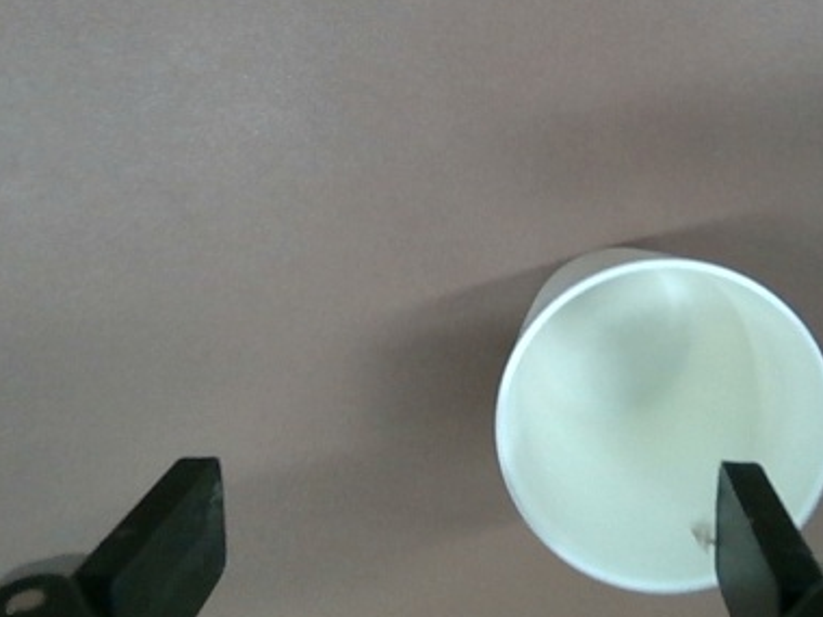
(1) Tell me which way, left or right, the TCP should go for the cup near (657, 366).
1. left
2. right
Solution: 2.
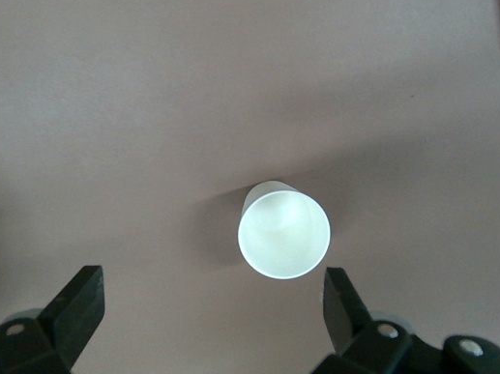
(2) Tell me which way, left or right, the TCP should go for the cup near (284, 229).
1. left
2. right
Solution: 2.
